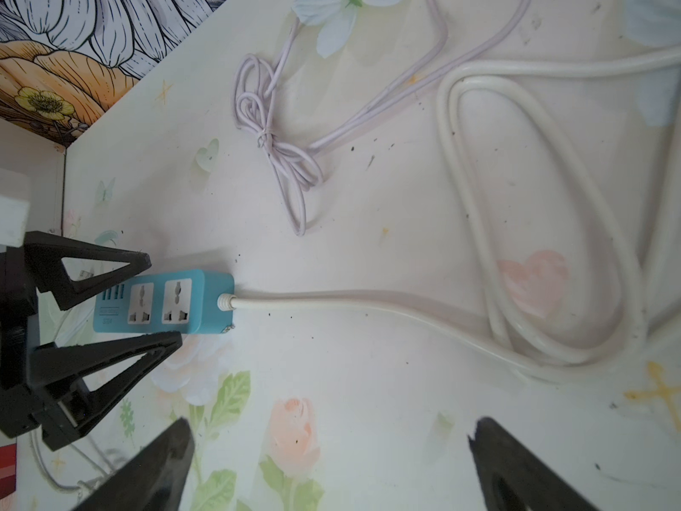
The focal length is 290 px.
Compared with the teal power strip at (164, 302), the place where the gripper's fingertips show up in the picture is lower.
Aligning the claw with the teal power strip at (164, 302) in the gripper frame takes 144 millimeters to the left and 45 millimeters down.
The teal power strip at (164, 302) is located 205 millimeters from the end effector's fingertips.
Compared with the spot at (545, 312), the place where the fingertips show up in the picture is lower.
